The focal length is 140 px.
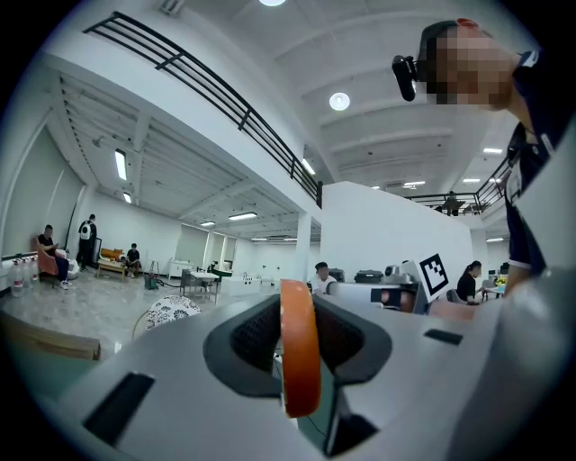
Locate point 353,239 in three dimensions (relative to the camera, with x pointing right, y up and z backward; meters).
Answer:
(1.642, -0.243, -3.319)

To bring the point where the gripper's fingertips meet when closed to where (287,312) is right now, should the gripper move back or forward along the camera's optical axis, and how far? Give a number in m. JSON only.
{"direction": "back", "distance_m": 0.029}

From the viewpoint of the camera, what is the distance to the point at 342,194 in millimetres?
3875

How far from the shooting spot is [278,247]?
634.3cm

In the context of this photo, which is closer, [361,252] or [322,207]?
[361,252]

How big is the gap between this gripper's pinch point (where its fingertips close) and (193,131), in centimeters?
191.6

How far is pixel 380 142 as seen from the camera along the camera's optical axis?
4.316 metres

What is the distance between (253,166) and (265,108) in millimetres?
1981

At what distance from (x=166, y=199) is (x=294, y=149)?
4320 millimetres

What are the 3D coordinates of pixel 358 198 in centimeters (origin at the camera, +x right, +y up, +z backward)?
(196.3, 91.4, -357.6)

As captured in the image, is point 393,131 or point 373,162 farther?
point 373,162

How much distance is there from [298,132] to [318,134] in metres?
1.106

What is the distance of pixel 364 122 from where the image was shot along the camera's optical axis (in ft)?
12.362

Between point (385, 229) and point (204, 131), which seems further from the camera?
point (385, 229)

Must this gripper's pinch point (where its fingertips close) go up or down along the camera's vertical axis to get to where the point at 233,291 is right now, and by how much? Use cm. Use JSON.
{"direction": "down", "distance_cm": 198.4}

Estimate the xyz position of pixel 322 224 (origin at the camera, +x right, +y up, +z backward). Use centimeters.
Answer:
(97.4, 17.5, -394.0)

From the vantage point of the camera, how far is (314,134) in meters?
4.083

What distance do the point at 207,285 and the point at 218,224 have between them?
2674 mm

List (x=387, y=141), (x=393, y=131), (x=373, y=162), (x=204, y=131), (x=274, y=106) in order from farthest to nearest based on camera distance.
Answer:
1. (x=373, y=162)
2. (x=387, y=141)
3. (x=393, y=131)
4. (x=274, y=106)
5. (x=204, y=131)

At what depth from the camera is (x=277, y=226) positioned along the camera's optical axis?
210.12 inches

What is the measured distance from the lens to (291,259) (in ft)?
19.729

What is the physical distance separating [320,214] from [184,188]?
3.868 m

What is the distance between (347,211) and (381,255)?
147.7 cm

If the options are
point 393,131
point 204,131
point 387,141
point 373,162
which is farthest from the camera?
point 373,162

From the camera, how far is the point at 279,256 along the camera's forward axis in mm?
6204

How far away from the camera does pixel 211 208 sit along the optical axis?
409.6 cm

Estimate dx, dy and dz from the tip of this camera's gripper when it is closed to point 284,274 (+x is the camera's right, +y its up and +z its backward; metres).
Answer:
(-0.222, -1.897, -5.789)
